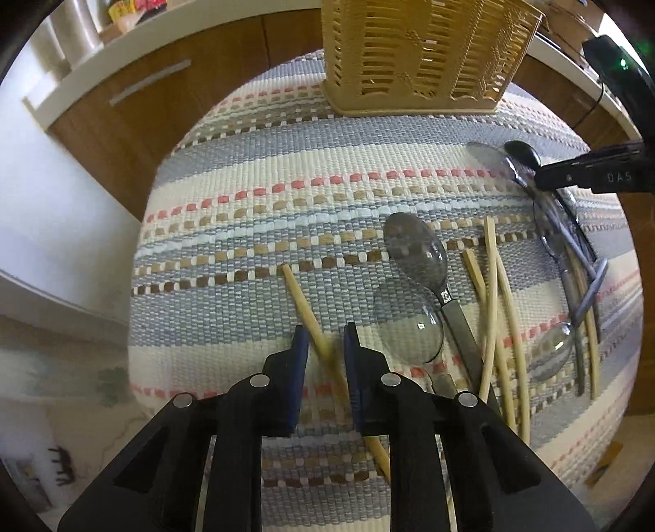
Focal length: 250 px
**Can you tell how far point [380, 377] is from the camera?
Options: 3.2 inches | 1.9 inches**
3.2 inches

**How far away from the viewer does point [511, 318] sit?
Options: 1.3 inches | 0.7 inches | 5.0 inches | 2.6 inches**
5.0 inches

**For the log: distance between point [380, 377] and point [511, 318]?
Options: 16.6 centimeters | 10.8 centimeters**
10.8 centimeters

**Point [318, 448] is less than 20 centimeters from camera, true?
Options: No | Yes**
Yes

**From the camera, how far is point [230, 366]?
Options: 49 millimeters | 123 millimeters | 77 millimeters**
123 millimeters

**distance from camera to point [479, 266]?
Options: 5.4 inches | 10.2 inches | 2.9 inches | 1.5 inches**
5.4 inches

